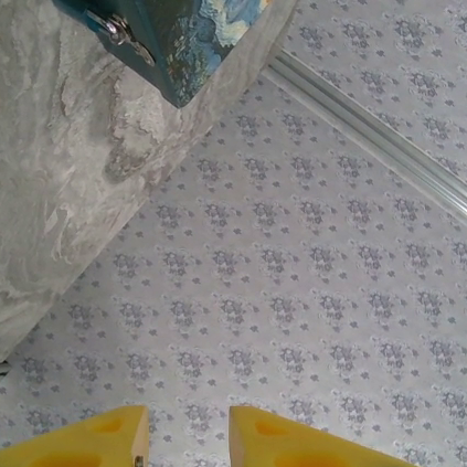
How far must the end effector move forward until its tips are level with the Starry-Night-painted box at (173, 41)? I need it in centimetres. Return JSON.

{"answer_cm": 20.6}

what's the side-to-side gap from the fingers to the Starry-Night-painted box at (173, 41)
I need it in centimetres. Return JSON. Count left as positive.

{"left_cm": 0.8}

tell me up or down in the wrist image to point at the Starry-Night-painted box at (173, 41)
Return JSON.

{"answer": "up"}

